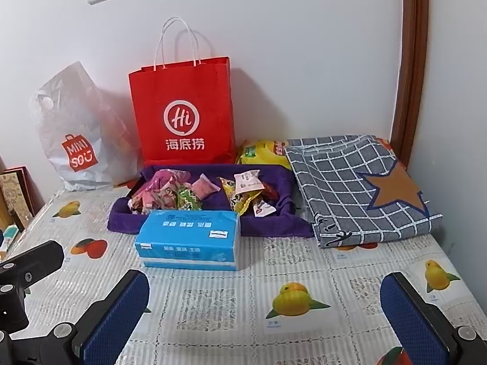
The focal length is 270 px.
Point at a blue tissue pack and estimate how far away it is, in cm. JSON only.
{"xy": [179, 240], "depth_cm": 38.2}
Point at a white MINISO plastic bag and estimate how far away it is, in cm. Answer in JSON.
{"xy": [90, 147], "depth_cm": 55.1}
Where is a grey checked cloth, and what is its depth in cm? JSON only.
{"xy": [329, 167], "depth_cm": 62.6}
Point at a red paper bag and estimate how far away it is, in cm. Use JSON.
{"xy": [182, 101], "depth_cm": 55.6}
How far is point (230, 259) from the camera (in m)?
0.388
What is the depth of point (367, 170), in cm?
60.7
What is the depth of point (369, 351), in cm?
28.1
